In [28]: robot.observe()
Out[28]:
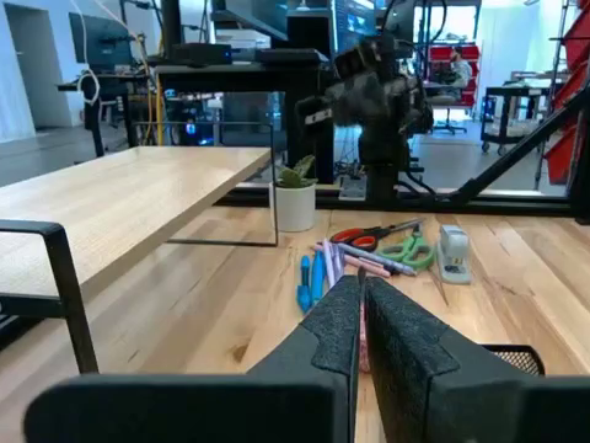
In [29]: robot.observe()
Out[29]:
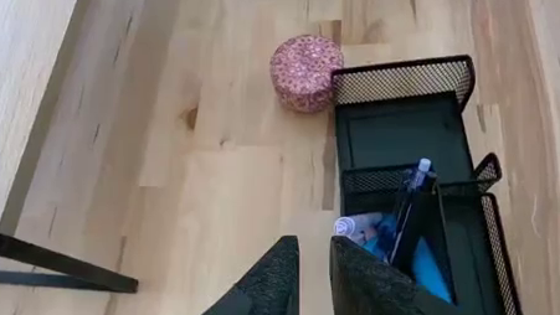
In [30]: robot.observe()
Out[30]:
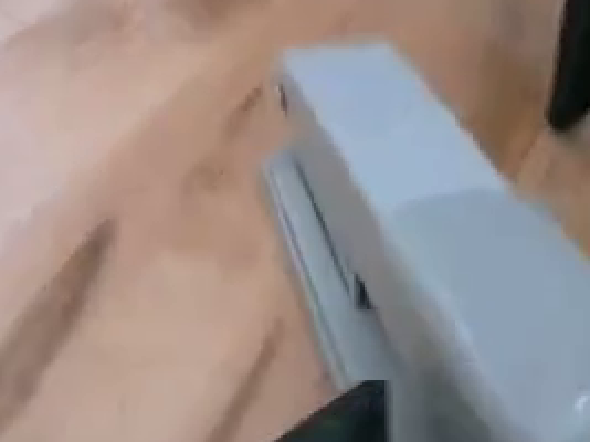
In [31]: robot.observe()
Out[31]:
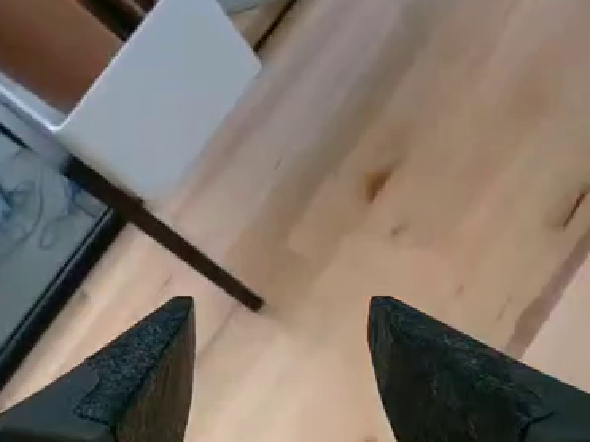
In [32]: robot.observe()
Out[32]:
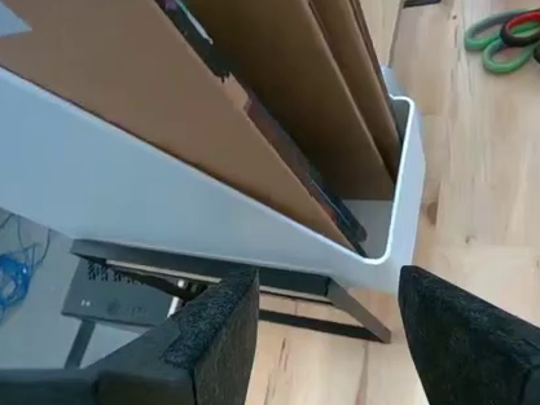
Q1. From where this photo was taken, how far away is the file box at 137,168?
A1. 15.5 cm

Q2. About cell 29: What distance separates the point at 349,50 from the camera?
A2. 38.8 cm

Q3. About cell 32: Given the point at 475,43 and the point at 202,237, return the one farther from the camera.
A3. the point at 475,43

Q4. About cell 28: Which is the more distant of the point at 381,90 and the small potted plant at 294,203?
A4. the small potted plant at 294,203

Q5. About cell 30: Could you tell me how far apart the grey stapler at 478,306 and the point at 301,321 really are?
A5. 6.3 cm

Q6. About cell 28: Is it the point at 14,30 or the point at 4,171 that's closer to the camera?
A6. the point at 4,171

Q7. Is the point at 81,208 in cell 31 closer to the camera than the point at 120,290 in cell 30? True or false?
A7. false

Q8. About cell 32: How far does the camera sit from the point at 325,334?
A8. 38.5 cm

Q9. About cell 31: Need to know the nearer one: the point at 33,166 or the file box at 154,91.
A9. the file box at 154,91

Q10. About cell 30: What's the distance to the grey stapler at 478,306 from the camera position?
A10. 8.9 cm

